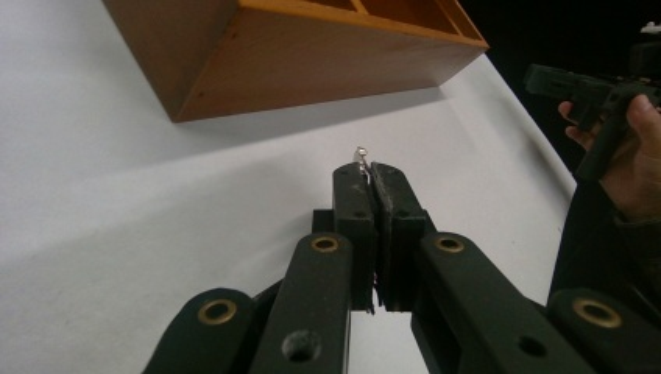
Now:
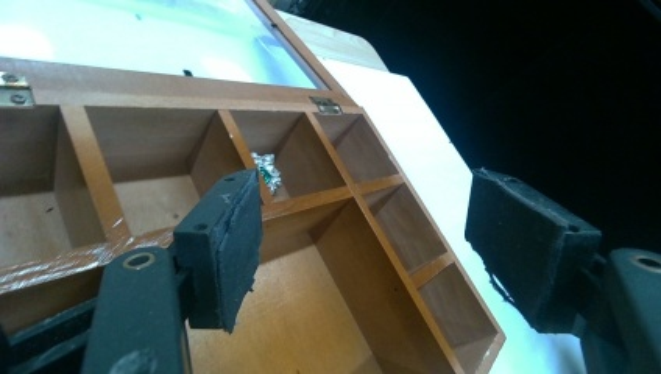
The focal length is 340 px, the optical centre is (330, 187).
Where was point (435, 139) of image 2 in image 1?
out of view
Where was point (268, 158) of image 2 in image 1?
out of view
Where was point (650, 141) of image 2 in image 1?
[617, 22]
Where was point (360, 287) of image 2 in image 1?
out of view
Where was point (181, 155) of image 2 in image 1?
out of view
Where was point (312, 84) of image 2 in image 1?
out of view
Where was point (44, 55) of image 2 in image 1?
out of view
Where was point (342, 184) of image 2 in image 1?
out of view
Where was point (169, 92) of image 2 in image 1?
out of view
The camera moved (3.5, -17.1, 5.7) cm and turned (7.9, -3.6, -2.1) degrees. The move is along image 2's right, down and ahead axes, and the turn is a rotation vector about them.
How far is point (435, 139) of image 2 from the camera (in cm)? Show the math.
In image 1: out of view, so can't triangulate
Depth: about 47.3 cm
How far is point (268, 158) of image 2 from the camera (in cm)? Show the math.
In image 1: out of view, so can't triangulate
Depth: about 23.8 cm
